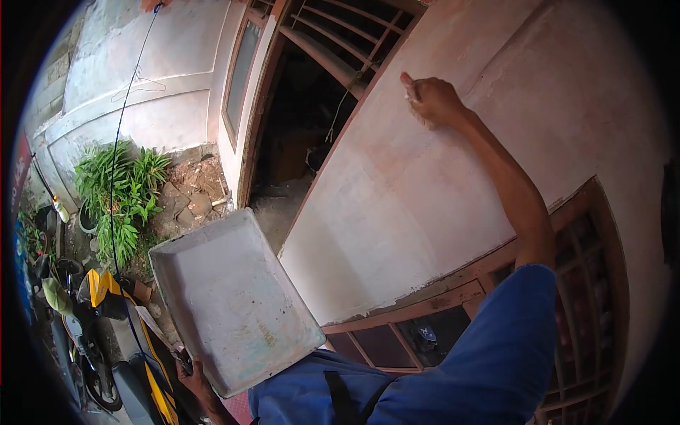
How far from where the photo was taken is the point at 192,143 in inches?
73.93

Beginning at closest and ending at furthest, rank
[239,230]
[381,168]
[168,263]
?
1. [168,263]
2. [239,230]
3. [381,168]

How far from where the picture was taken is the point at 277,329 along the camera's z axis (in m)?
0.401

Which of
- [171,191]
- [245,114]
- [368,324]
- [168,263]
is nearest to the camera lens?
[168,263]

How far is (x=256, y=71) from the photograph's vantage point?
3.256 feet

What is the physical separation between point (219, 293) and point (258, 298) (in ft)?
0.292

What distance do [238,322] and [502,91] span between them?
71.4 cm

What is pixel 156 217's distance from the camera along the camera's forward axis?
156.4cm

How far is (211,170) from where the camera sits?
2140 mm

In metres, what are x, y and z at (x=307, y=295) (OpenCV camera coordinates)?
(-0.229, 0.482, 1.209)

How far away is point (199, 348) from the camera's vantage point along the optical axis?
30.6cm

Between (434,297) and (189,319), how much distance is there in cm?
62.5

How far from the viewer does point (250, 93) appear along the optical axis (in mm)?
1122

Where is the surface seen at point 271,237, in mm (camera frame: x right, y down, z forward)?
(-833, 270, 2321)

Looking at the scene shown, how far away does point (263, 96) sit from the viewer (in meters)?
1.090

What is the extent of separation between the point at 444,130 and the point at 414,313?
1.803 feet

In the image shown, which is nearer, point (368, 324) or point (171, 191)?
point (368, 324)

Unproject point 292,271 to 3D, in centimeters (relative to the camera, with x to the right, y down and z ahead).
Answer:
(-32.1, 34.8, 125.2)

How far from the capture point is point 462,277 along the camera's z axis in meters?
0.476

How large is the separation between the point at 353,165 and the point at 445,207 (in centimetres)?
30.7

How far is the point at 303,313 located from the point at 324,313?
0.761 m

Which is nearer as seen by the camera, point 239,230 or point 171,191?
point 239,230
